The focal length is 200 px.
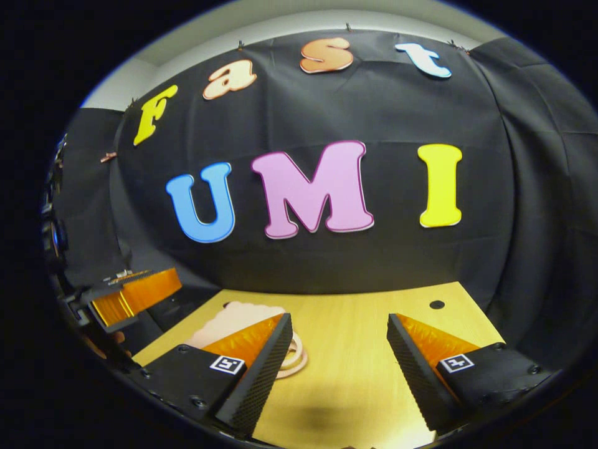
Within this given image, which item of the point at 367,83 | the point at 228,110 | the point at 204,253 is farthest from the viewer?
the point at 204,253

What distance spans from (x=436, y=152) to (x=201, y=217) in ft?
2.837

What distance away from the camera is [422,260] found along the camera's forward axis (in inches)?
23.64

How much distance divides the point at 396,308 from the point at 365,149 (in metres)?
0.615

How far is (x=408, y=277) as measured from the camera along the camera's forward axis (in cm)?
63.5

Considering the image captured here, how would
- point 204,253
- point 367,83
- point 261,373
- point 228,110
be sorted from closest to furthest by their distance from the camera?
point 261,373
point 367,83
point 228,110
point 204,253

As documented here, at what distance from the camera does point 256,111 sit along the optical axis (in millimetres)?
579

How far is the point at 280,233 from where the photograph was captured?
2.192 ft

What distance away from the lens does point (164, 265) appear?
0.828 metres

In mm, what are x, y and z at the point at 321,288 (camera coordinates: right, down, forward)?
(80, 282, 740)

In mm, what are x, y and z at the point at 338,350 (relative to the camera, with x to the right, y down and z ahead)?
(95, 406, 458)

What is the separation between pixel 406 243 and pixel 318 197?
339 millimetres

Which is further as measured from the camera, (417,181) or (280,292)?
(280,292)

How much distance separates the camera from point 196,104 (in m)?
0.582

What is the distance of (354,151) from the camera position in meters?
0.547

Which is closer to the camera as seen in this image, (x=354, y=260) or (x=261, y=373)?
(x=261, y=373)

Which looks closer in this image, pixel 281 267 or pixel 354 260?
pixel 354 260

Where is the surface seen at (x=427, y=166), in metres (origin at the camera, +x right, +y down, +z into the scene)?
(0.393, -0.212, 0.509)

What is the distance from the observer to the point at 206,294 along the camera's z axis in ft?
2.839

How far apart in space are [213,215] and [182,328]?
543 mm

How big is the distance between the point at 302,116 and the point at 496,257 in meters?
0.969

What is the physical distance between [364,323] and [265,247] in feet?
1.476

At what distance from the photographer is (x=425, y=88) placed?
1.427ft
